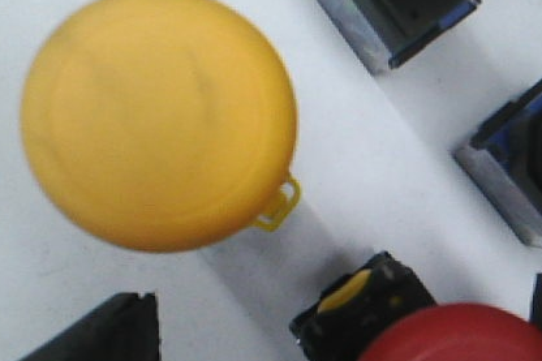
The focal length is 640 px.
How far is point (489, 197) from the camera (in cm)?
17.2
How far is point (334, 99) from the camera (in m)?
0.169
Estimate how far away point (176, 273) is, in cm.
16.1
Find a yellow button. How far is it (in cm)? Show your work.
Pixel: (158, 108)
Edge pixels: (22, 119), (296, 119)
Apparent span = 296 - 22 = 274 px
Actual span ≈ 3.7 cm
Distance from the camera = focal length * actual span / apparent span = 640 * 3.7 / 274 = 8.6 cm
